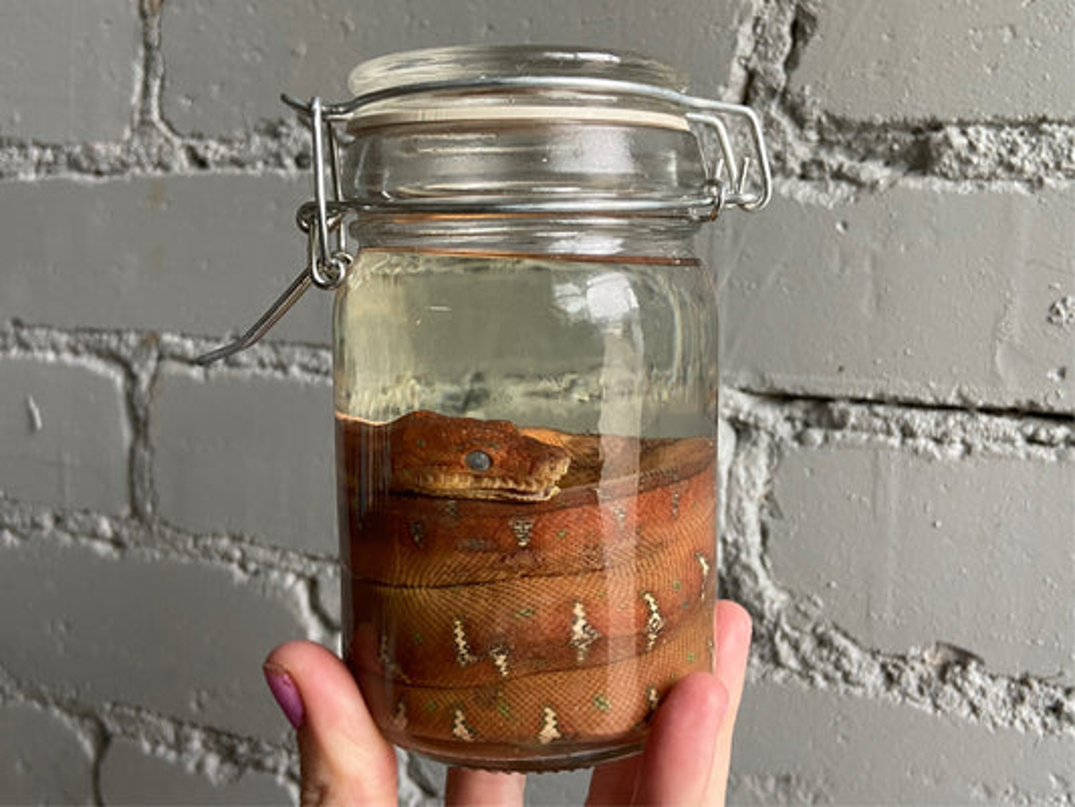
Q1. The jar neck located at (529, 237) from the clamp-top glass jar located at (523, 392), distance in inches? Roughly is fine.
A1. About 1 in

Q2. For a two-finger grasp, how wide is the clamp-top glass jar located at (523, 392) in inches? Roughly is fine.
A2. About 3 in

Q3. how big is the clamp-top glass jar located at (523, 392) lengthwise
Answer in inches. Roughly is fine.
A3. About 5 in

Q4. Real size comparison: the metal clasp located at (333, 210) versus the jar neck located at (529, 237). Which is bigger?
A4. The metal clasp

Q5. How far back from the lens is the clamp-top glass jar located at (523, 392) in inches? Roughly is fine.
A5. About 12 in

